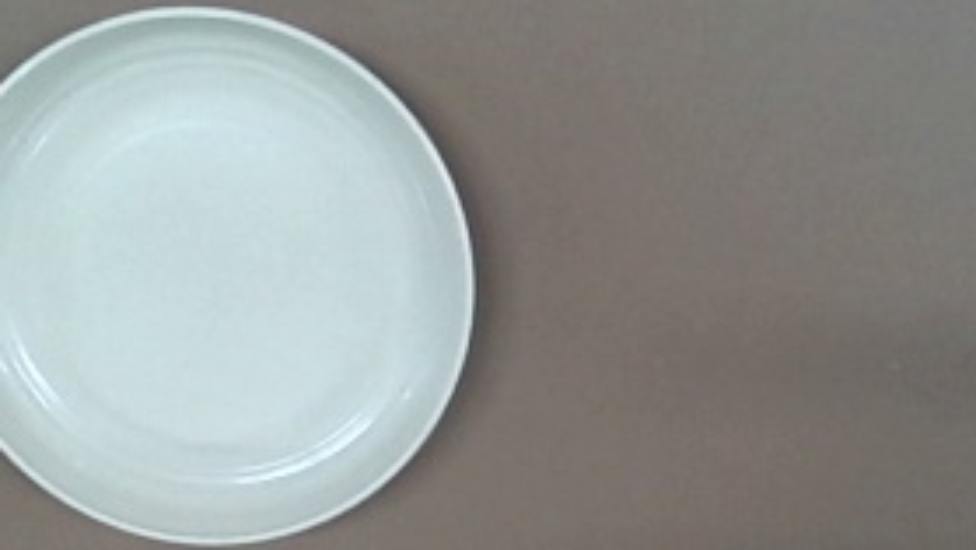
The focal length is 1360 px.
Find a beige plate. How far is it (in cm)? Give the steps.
Location: (201, 278)
Edge pixels: (201, 12), (201, 544)
Span in the image = 544 - 12 = 532 px
Real span ≈ 19.9 cm
Distance from the camera = focal length × real span / span in the image = 1360 × 19.9 / 532 = 50.9 cm
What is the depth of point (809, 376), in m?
0.53
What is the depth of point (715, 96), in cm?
49.4
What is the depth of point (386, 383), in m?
0.52
